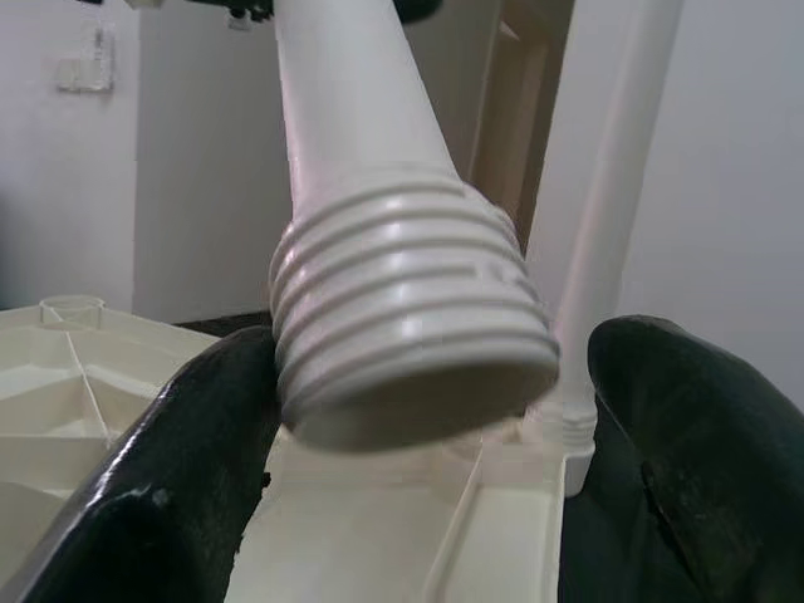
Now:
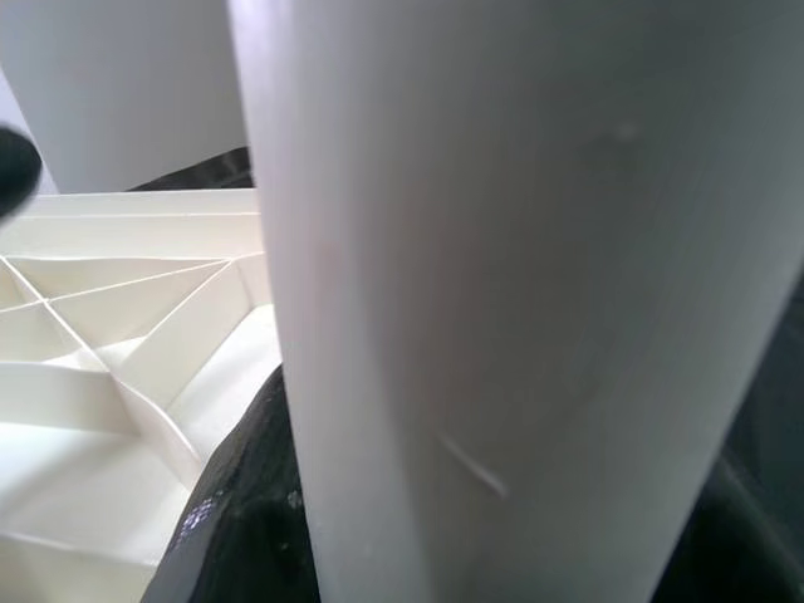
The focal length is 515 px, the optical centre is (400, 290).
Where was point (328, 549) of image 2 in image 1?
out of view
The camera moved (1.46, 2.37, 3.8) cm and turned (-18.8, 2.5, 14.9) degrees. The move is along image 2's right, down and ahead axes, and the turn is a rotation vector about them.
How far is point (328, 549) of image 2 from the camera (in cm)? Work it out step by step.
In image 1: out of view, so can't triangulate
Depth by eye ≈ 6.1 cm
